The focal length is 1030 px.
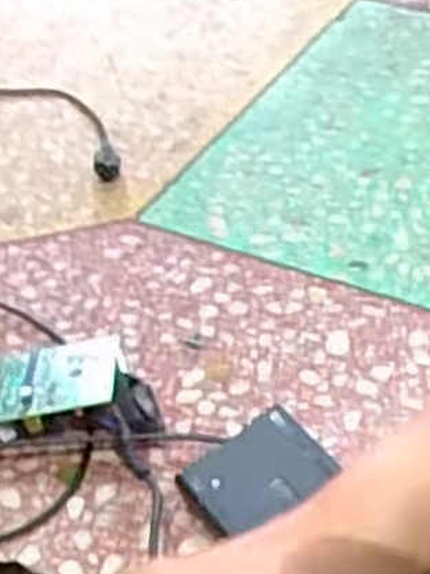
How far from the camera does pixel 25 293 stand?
2.810ft

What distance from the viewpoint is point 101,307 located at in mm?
839

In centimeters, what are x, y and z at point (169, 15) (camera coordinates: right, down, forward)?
(-5.3, -31.9, 128.5)

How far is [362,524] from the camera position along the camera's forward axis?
29.4 centimetres

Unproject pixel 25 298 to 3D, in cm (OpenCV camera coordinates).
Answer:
(-15.3, 1.0, 85.4)

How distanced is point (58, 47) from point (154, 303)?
1.579 ft

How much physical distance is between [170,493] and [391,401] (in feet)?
0.584

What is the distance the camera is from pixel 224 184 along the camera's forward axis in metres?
0.975

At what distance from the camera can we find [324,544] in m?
0.287

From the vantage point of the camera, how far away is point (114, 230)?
92.3 centimetres

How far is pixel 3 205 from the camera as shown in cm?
96.8

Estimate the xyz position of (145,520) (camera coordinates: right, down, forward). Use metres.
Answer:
(-0.045, 0.150, 0.654)

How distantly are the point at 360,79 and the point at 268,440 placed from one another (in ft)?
1.983

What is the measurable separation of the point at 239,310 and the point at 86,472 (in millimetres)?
202

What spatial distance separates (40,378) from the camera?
0.716 meters

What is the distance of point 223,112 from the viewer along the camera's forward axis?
110.8cm
